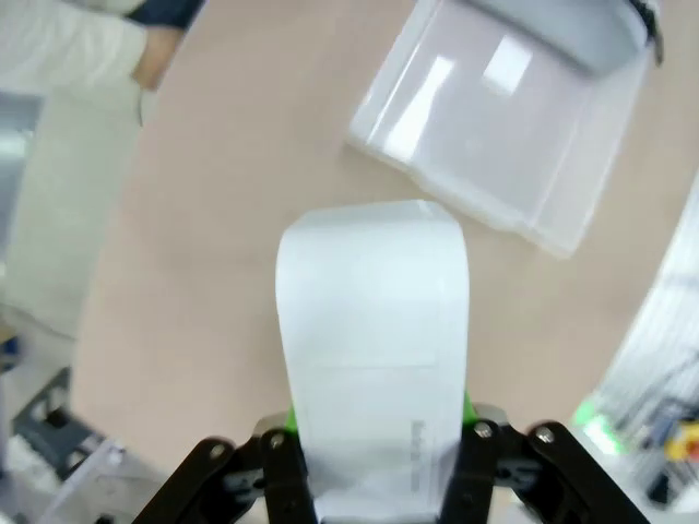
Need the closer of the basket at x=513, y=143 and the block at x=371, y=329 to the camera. The block
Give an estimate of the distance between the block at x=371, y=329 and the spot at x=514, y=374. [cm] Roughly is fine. ~37 cm
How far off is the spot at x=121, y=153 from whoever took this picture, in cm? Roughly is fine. ~122 cm
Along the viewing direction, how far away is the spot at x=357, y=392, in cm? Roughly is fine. ~10 cm
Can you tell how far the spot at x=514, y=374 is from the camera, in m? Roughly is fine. ~0.40 m
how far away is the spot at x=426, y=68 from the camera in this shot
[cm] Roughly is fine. ~34 cm
